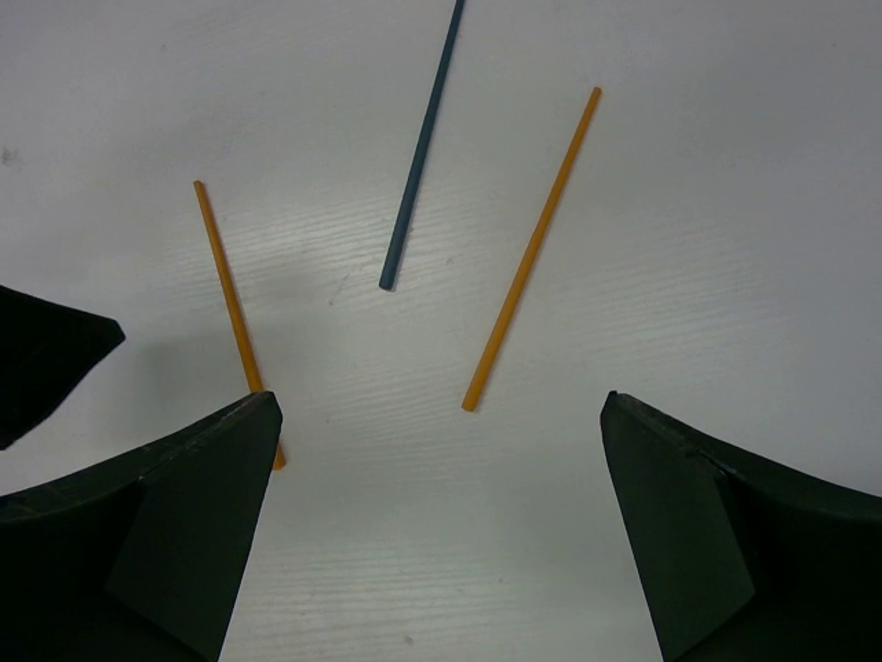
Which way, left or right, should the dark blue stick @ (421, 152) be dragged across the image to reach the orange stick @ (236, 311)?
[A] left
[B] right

[A] left

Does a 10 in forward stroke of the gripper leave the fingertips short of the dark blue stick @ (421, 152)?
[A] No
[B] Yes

[A] No

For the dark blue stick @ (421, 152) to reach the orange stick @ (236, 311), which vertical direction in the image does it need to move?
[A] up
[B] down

[B] down

